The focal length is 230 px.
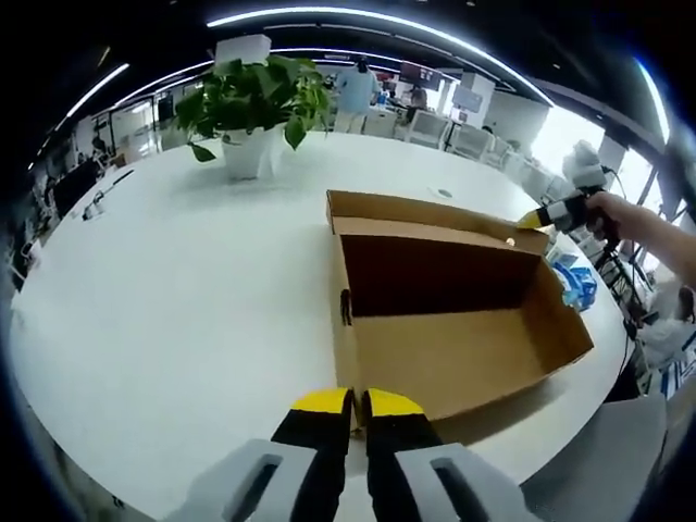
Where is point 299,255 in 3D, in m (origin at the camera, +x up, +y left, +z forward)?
(0.039, 0.080, 0.302)

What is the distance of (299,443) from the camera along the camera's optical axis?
6.2cm

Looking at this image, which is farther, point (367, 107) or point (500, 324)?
point (367, 107)

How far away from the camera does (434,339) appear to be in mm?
228

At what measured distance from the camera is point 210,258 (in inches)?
10.75

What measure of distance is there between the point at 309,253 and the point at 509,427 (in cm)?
33.6

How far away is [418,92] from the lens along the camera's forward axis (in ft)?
6.65

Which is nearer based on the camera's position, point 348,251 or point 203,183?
point 348,251

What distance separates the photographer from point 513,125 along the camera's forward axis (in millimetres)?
3424

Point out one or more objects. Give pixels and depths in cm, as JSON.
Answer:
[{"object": "open brown cardboard shoe box", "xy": [451, 315], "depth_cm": 25.5}, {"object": "round white desk", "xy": [185, 294], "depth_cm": 22.8}]

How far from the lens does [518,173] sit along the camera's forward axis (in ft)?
9.90

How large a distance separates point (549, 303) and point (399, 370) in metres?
0.22

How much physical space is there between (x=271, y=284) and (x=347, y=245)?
4.76 inches

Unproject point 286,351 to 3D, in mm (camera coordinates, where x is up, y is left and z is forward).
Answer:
(-67, 71, 210)

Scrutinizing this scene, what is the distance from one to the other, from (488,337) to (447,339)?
0.06 m

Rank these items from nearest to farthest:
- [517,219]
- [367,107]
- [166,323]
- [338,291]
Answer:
[338,291] < [166,323] < [517,219] < [367,107]

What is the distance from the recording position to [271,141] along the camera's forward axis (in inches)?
15.57

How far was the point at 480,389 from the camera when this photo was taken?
19.3 cm
